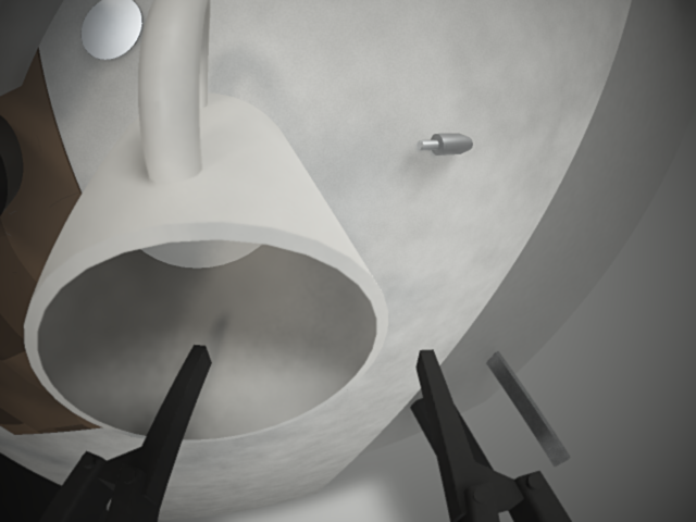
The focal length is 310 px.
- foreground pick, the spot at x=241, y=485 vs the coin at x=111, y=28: The coin at x=111, y=28.
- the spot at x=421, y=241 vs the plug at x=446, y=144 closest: The plug at x=446, y=144.
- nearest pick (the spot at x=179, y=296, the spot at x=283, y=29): The spot at x=283, y=29.
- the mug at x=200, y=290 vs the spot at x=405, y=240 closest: The mug at x=200, y=290.
